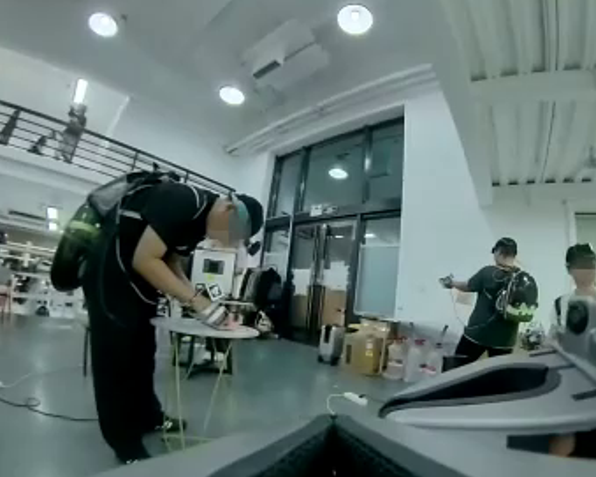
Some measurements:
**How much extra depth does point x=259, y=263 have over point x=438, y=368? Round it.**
by 9 feet

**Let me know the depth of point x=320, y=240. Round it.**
Looks like 14 feet.

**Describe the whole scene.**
This is a large room with white walls, a grey floor, round ceiling lights and a railed upper level. On the left, someone wearing a cap and a backpack leans over a small round table, while two other people are on the right. Tall dark-framed glass doors stand at the back, with boxes and containers along the wall beside them.

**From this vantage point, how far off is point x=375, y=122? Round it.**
Point x=375, y=122 sits about 14 feet away.

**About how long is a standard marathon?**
About 42 kilometres

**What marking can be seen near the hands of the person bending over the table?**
There is a black and white square marker near their hands.

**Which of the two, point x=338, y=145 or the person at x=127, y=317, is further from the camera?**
Point x=338, y=145, by depth.

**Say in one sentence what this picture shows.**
A person in dark clothes and a backpack bends over a small round table in a large indoor space, with other people off to the right.

